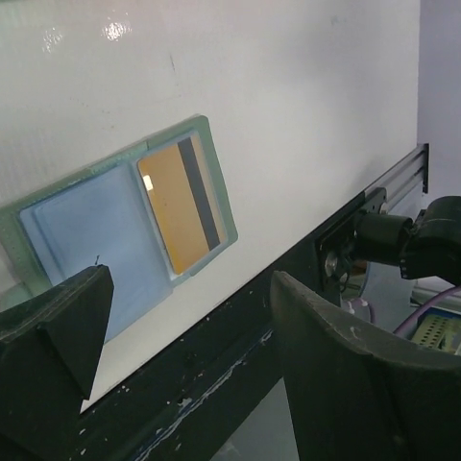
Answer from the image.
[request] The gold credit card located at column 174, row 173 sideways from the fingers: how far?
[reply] left by 10 mm
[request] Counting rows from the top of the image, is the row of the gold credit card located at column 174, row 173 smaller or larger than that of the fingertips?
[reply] smaller
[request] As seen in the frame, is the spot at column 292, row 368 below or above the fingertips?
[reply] below
